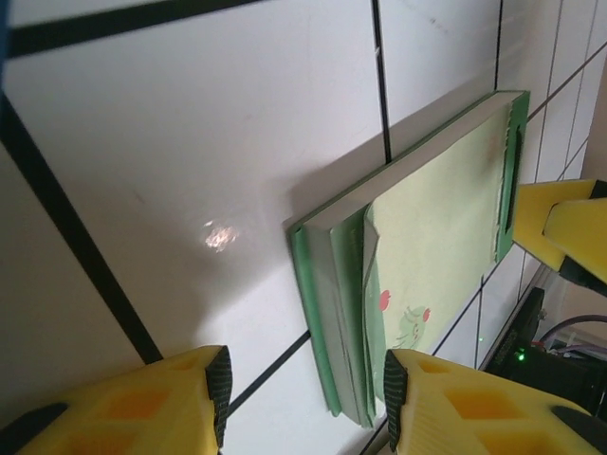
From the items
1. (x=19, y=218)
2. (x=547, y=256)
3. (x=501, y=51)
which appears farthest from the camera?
(x=547, y=256)

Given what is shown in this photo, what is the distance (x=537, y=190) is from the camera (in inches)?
8.80

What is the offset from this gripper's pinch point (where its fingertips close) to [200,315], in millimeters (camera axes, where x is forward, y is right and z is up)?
(0, -27, 13)

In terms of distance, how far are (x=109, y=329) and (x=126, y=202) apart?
27mm

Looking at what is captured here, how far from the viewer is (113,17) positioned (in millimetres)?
64

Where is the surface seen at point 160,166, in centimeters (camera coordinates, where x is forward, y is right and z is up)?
(7.7, -2.9, 1.3)

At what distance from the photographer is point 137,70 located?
6.9 centimetres

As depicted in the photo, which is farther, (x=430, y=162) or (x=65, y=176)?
(x=430, y=162)

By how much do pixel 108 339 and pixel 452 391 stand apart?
70 millimetres

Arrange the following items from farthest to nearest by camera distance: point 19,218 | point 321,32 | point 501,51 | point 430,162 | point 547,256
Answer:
point 547,256, point 501,51, point 430,162, point 321,32, point 19,218

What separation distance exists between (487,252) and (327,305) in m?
0.124

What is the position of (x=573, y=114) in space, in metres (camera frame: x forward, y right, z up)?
(0.338, 0.247, 0.105)

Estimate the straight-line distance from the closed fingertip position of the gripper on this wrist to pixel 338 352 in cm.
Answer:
3.8

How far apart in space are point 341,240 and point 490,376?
49 millimetres

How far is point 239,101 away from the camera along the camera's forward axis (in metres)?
0.087

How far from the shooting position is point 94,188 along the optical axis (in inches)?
2.73

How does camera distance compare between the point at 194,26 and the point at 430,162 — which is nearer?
the point at 194,26

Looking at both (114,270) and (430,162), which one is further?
(430,162)

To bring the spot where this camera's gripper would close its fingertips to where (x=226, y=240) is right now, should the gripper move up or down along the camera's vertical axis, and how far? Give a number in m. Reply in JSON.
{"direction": "up", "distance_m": 0.032}

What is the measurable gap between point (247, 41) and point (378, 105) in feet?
0.184

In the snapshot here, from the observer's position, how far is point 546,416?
6.1cm

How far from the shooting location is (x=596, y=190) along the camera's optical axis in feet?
0.713

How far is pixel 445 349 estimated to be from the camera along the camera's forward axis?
24.2cm

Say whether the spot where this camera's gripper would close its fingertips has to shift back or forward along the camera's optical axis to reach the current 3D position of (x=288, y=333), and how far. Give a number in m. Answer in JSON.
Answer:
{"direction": "forward", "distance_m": 0.027}

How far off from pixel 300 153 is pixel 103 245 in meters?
0.055

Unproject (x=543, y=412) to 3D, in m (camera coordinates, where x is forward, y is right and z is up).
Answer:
(0.062, 0.041, -0.031)

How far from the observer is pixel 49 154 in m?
0.063
